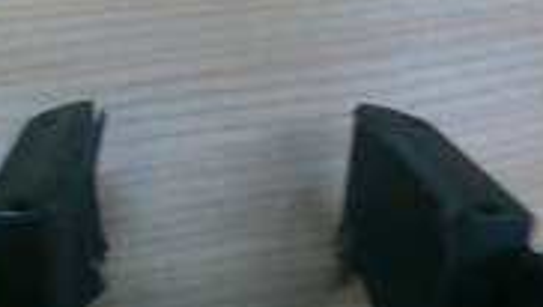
Using depth, how far is the spot at pixel (x=296, y=201) from the spot at pixel (x=267, y=248) (millimeters)?
10 mm
which one closer to camera, the spot at pixel (x=389, y=216) or the spot at pixel (x=168, y=230)?
the spot at pixel (x=389, y=216)
How far apart are the spot at pixel (x=487, y=25) and the spot at pixel (x=389, y=216) in real space, point to point (millimeters)?
64 mm
How far into the scene is the spot at pixel (x=267, y=248), counting from the camera (millimeters)?
109 mm
Of the spot at pixel (x=419, y=239) and the spot at pixel (x=296, y=201), which is a longer way from the camera?
the spot at pixel (x=296, y=201)
Q: distance between the spot at pixel (x=168, y=230) and the spot at pixel (x=105, y=117) (millimeters)?
23 mm
